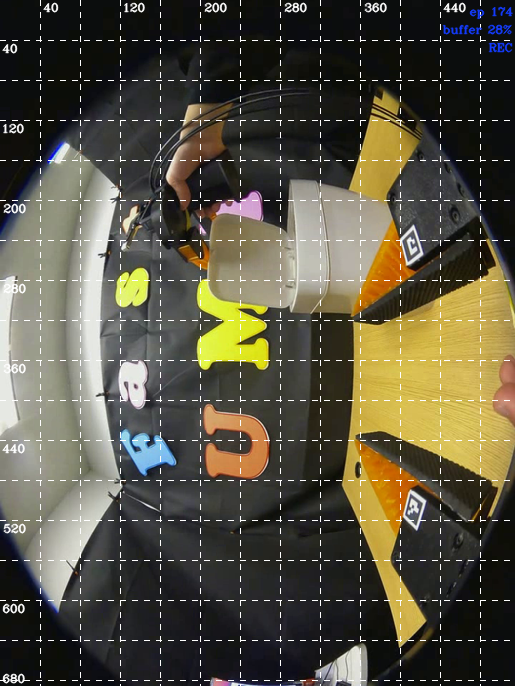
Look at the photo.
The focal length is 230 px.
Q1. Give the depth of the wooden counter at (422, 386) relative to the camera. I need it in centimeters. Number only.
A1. 30.7

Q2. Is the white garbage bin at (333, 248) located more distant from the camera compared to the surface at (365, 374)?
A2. nope

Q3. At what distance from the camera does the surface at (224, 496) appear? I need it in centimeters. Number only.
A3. 72.6

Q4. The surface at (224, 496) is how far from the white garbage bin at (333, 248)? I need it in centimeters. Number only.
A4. 88.4

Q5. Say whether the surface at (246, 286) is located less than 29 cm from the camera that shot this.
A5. nope

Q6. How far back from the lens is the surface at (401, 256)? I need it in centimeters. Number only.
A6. 8.6

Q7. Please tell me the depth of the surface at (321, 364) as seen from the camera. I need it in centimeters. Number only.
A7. 71.1

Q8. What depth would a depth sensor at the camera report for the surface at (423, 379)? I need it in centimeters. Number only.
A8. 30.6

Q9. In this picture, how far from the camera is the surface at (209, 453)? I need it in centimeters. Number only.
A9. 77.7

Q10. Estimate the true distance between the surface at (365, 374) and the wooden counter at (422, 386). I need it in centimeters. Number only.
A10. 27.7

